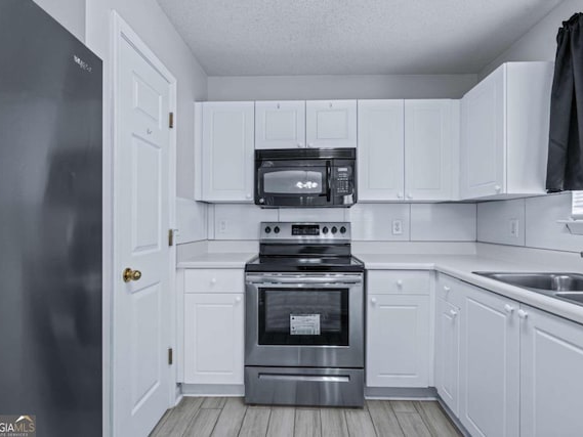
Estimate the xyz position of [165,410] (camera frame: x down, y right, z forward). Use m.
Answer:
(1.21, -0.79, 2.06)

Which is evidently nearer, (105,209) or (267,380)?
(105,209)

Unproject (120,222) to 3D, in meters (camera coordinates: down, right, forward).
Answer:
(0.02, -0.77, 1.49)

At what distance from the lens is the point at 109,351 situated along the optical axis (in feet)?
4.73

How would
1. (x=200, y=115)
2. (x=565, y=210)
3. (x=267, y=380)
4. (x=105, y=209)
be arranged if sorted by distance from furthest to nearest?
1. (x=200, y=115)
2. (x=267, y=380)
3. (x=565, y=210)
4. (x=105, y=209)

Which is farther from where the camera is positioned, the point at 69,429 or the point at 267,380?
the point at 267,380

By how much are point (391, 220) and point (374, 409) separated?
4.72 ft

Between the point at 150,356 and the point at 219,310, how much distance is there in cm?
50

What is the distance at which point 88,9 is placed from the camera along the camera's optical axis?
4.28 feet

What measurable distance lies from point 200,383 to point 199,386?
3.4 inches

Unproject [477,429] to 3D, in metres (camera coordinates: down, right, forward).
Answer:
(1.04, 0.92, 1.58)

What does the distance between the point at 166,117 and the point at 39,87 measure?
145cm

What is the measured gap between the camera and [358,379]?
6.86ft

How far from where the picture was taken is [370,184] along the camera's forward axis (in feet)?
8.28

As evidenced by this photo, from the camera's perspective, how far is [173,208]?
82.5 inches

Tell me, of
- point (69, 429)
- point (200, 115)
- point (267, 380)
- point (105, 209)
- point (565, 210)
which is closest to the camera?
point (69, 429)

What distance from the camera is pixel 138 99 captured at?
1.67m

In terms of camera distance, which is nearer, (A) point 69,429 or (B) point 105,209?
(A) point 69,429

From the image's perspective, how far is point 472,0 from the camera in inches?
72.5

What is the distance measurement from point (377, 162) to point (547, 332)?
1649 mm

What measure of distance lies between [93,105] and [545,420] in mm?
1748

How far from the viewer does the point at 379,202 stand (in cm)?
269

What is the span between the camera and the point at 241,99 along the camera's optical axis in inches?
113
